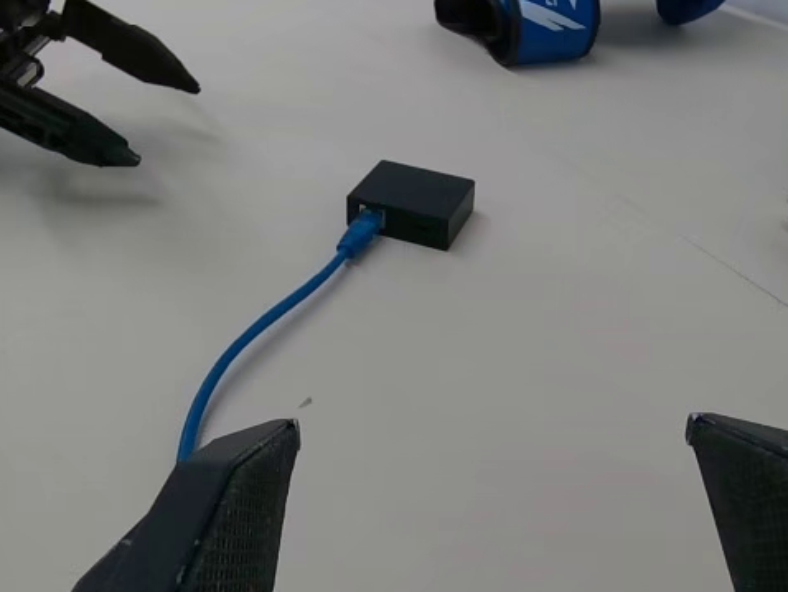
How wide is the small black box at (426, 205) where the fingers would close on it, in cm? 5.9 centimetres
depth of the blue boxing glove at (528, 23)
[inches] 18.5 inches
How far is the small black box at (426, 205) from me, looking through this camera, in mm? 321 millimetres
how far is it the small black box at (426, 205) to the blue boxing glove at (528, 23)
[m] 0.241 metres
